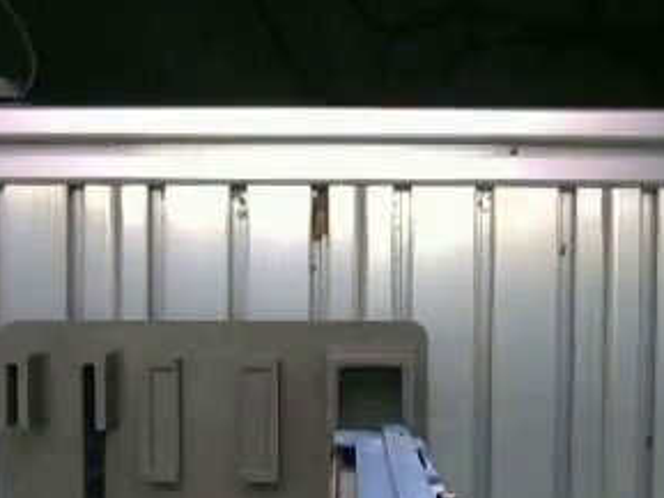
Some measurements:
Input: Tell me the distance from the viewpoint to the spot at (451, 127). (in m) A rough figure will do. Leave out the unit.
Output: 0.45
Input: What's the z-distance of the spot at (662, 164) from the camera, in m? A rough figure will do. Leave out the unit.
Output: 0.44
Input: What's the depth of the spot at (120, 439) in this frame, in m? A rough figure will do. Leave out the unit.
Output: 0.44
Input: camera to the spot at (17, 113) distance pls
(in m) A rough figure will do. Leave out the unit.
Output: 0.45
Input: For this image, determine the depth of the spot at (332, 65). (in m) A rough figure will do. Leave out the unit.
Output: 1.31
